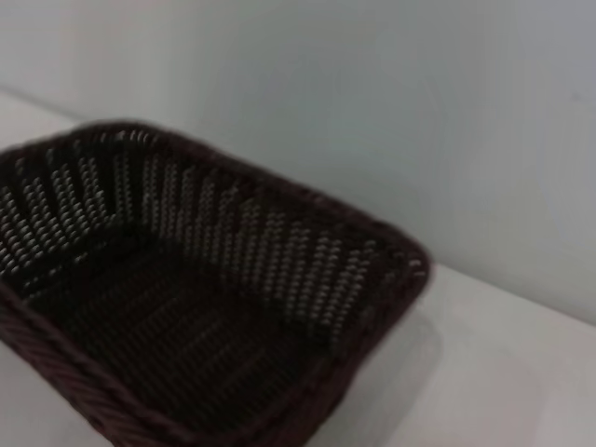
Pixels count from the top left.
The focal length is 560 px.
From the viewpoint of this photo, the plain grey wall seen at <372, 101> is 18 inches away.
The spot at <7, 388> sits 15 inches from the camera.
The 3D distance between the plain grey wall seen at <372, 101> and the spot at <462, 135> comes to 3 inches.
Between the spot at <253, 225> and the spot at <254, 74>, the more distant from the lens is the spot at <254, 74>.
